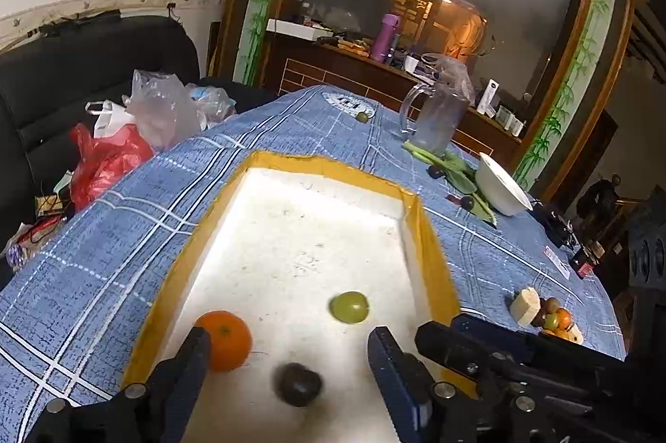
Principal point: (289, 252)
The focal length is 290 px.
quick one: x, y, z of the green grape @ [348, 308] from the camera in inches? axes x right, y down, z forward.
Answer: (1.7, 1.5, 8.1)
